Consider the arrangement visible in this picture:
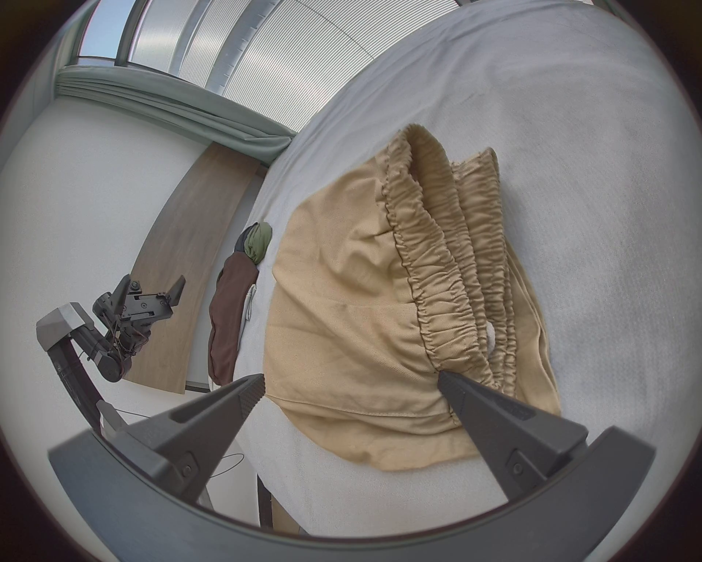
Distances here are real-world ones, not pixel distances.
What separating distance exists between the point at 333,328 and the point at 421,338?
2.01 inches

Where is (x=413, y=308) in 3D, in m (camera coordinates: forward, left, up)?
(0.092, -0.032, -0.014)

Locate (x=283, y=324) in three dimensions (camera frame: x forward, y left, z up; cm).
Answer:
(16.7, 6.1, -4.0)

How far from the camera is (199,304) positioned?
0.764m

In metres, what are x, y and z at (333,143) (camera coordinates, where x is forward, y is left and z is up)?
(0.356, 0.036, 0.298)

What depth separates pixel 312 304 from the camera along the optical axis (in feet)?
0.426

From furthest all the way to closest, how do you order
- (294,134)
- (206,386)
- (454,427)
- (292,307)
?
(294,134)
(206,386)
(292,307)
(454,427)

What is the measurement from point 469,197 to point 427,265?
0.048m

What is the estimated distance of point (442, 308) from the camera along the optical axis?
84 mm

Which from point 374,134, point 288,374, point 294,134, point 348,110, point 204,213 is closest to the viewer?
point 288,374

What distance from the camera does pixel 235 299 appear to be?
0.429 meters

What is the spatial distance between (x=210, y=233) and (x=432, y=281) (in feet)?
3.782

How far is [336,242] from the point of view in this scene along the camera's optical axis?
15.6 cm

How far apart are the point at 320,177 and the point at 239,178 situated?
109.2 centimetres

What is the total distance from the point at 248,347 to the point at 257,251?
0.774 ft

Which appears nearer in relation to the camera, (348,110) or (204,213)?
(348,110)

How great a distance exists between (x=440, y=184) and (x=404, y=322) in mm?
79

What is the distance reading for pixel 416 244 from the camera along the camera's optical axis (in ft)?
0.321

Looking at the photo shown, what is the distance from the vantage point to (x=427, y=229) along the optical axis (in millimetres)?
94

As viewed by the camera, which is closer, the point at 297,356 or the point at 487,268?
the point at 487,268

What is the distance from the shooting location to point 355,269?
0.132 m

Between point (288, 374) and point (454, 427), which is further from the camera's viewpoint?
point (288, 374)

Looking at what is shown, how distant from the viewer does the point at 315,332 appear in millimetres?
136
